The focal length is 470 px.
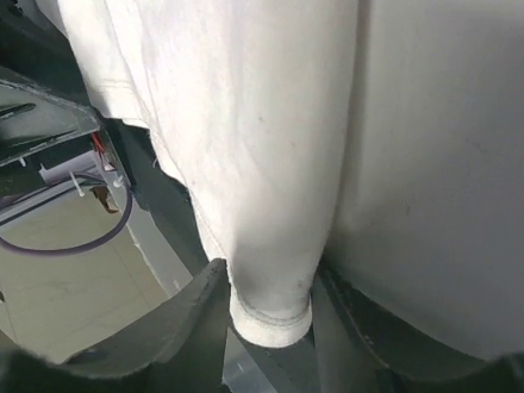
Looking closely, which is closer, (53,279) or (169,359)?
(169,359)

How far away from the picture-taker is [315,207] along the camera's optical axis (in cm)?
12.2

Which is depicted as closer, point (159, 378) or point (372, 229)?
point (159, 378)

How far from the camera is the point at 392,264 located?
4.11 inches

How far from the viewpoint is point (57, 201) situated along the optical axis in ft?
2.602

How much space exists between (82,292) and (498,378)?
2.328 metres

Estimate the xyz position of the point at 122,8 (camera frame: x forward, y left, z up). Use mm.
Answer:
(191, 56, 76)

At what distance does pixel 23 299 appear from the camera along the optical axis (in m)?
2.126

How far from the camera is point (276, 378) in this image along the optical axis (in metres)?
0.300

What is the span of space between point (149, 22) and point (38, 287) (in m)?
2.274

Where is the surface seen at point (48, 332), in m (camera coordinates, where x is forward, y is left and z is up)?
(2.067, 0.952, -0.608)

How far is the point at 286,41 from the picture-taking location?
3.79 inches

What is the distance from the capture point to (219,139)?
0.153m

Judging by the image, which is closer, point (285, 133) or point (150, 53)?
point (285, 133)

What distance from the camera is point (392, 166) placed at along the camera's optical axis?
0.089m

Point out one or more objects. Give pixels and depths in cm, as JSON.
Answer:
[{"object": "cream-white t-shirt", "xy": [239, 75], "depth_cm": 11.7}]

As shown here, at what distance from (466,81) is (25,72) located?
299mm

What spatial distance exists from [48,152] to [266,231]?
0.372m
